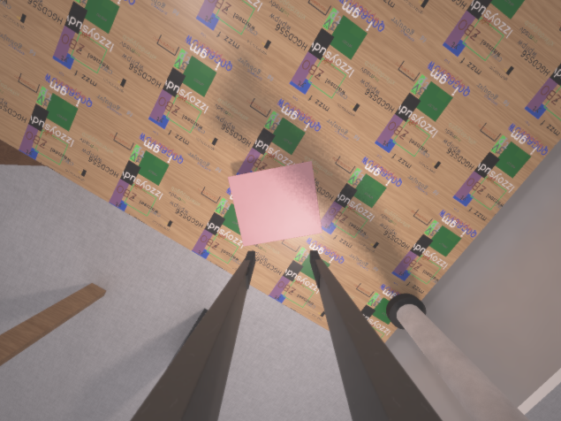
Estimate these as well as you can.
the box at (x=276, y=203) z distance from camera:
37.1 cm
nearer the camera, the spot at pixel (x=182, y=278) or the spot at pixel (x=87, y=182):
the spot at pixel (x=87, y=182)
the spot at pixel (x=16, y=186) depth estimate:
133.6 cm
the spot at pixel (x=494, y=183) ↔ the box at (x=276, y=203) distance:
50.0 cm
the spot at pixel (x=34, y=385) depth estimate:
162.5 cm
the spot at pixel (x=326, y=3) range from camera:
39.5 cm
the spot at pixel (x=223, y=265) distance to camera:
49.5 cm
